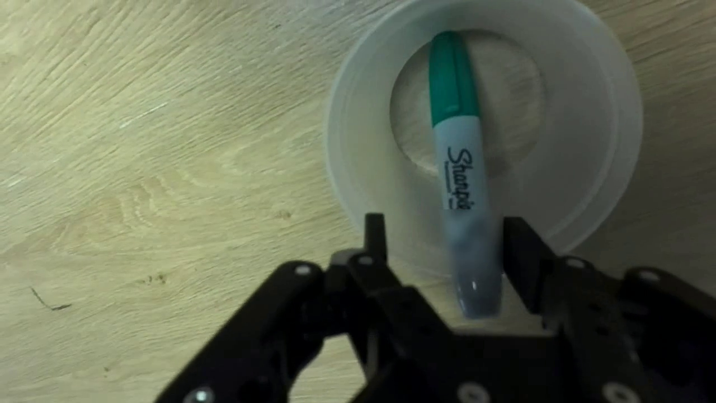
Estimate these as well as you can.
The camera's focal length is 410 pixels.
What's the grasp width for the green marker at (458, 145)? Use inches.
About 0.8 inches, judging by the image.
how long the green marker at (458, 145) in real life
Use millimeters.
Around 137 millimeters, longest side.
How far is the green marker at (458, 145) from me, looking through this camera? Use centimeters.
Approximately 18.1 centimeters.
